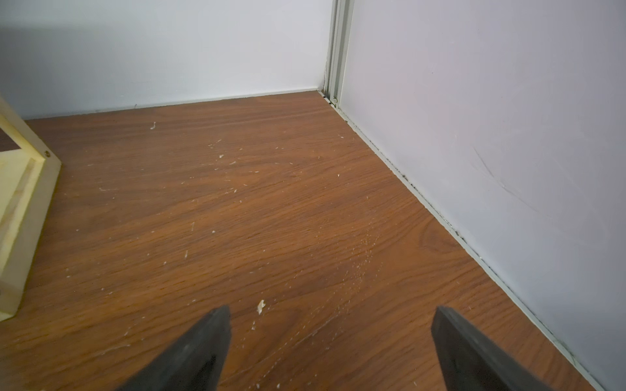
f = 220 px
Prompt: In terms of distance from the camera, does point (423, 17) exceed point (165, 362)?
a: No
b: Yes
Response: b

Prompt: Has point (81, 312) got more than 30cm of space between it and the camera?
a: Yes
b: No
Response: b

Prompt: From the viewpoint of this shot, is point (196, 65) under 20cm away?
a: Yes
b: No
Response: b

